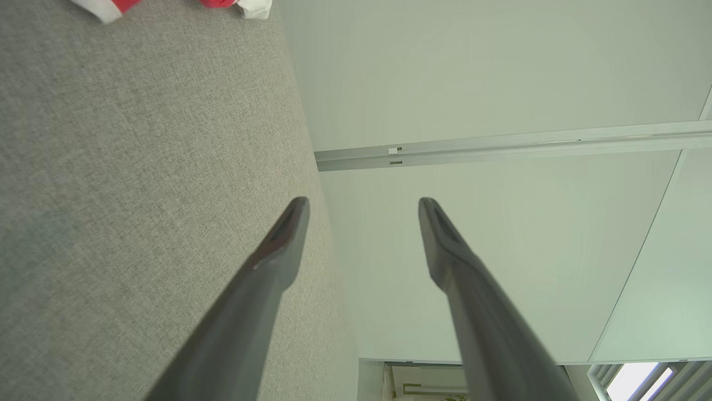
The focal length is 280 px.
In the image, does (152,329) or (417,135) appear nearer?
(152,329)

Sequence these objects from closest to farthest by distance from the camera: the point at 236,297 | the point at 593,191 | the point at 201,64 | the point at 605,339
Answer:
1. the point at 236,297
2. the point at 201,64
3. the point at 593,191
4. the point at 605,339

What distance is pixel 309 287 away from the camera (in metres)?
0.367

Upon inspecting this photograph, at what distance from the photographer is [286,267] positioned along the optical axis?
0.269ft

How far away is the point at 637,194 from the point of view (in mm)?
676

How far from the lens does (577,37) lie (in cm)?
53.6

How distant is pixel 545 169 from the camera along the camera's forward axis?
681 mm

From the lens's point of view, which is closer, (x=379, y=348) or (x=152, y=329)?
(x=152, y=329)

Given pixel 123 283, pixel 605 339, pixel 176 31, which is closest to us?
pixel 123 283

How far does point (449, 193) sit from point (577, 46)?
0.424 m

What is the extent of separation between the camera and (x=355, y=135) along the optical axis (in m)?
0.716

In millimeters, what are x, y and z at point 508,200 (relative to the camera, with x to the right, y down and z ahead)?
(410, 1, 735)

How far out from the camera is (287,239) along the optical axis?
8.3 centimetres

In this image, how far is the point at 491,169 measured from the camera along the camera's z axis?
27.70 inches

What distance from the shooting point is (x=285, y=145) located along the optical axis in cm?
30.5

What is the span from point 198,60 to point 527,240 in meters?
0.870

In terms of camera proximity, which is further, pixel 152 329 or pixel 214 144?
pixel 214 144

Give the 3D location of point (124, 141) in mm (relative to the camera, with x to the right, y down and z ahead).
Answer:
(-114, -29, 130)

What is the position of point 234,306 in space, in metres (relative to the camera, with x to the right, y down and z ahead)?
(-0.029, 0.025, 0.065)

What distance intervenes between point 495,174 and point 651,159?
0.371 meters

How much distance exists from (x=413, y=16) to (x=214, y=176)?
57.0cm

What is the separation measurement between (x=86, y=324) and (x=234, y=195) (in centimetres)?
11.6

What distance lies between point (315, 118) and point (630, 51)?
2.342 ft
